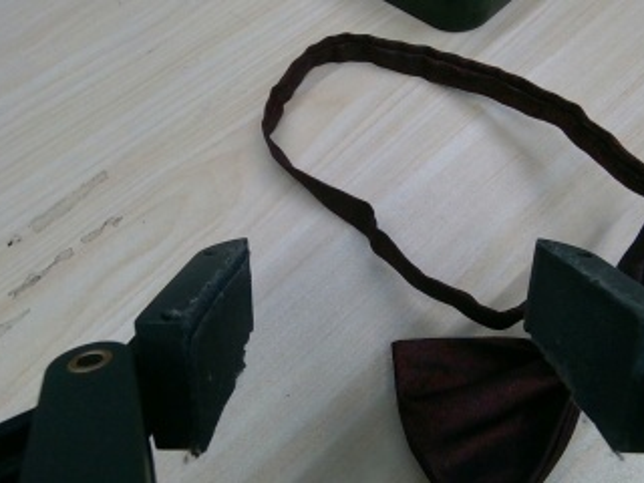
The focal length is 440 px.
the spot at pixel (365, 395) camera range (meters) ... 0.144
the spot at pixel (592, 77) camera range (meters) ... 0.185
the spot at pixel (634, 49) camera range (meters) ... 0.187
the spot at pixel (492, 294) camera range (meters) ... 0.151
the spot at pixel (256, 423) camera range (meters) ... 0.146
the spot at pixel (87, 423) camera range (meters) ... 0.057
